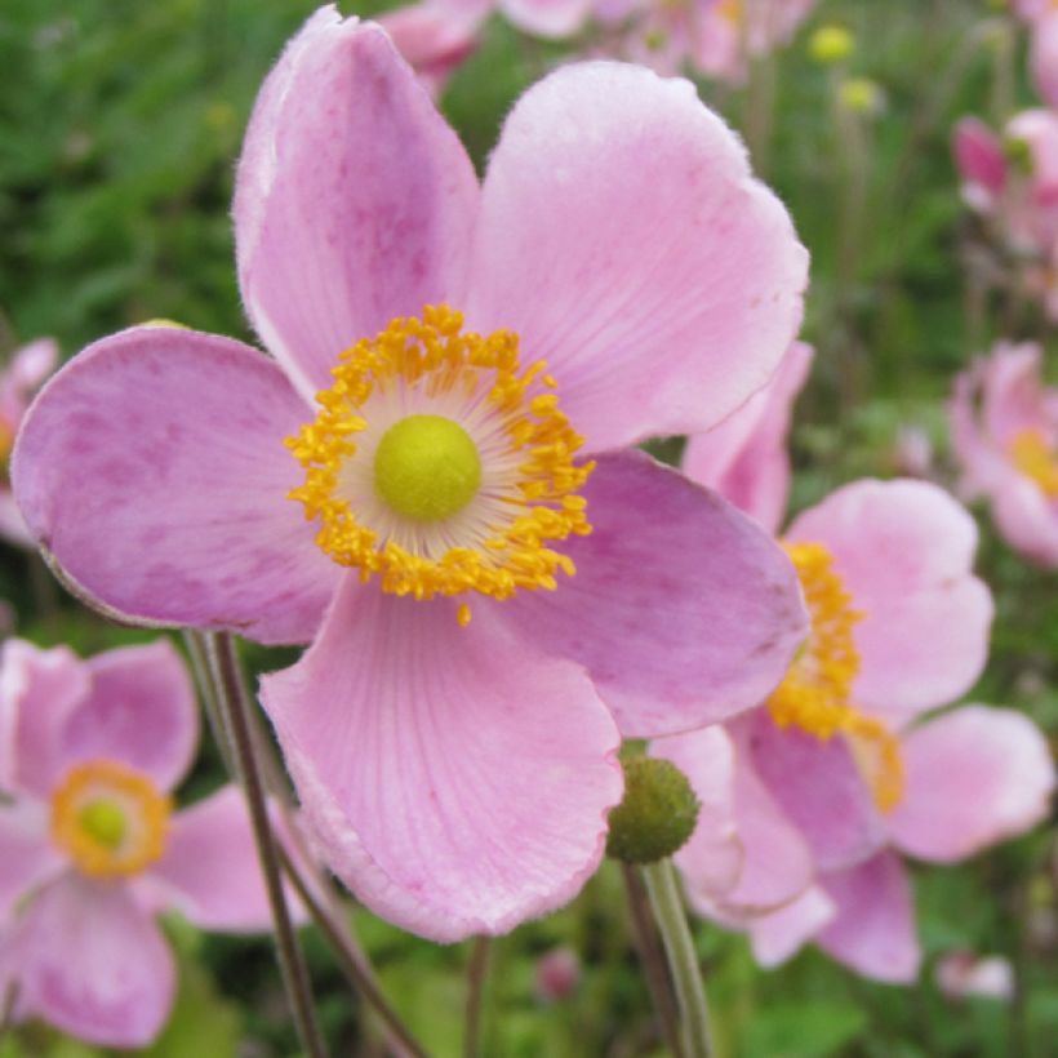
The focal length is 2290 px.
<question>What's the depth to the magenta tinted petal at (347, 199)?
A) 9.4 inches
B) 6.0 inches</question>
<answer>B</answer>
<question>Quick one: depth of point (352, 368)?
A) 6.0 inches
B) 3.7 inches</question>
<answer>A</answer>
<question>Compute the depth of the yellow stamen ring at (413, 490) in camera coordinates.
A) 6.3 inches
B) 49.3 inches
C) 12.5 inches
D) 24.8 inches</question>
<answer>A</answer>
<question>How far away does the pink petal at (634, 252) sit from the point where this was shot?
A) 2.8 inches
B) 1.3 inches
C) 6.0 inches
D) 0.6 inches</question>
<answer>C</answer>
